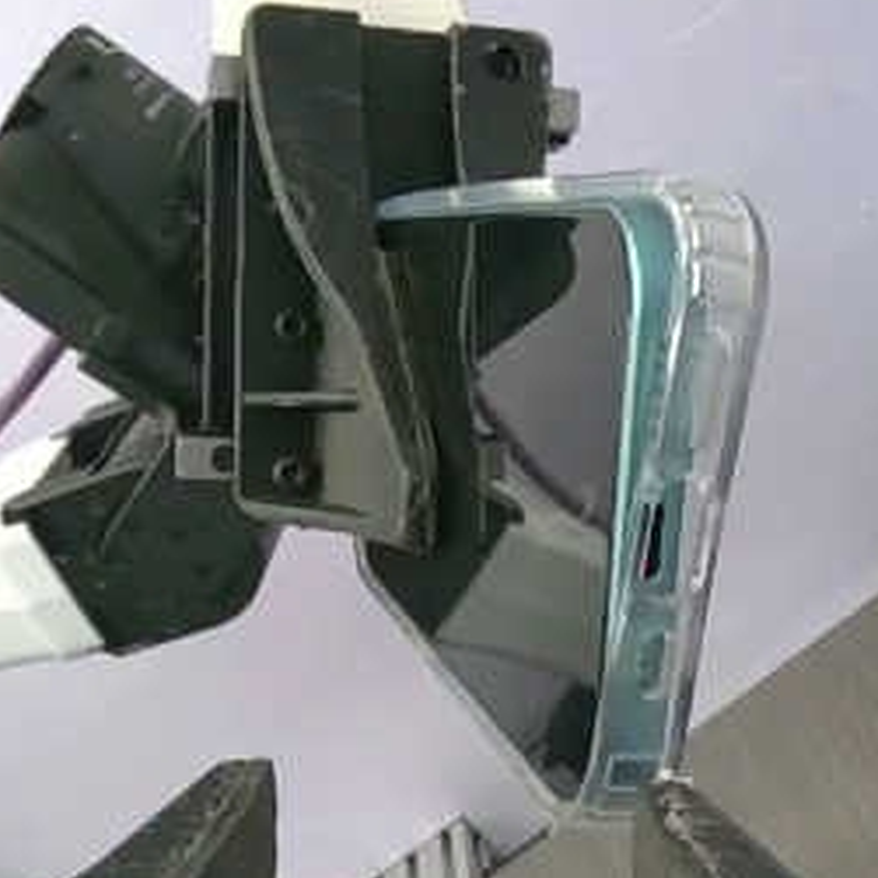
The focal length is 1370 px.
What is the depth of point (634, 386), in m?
0.14
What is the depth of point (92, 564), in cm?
39.7
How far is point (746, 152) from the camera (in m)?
0.73
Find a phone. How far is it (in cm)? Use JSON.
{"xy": [613, 285], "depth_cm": 14.6}
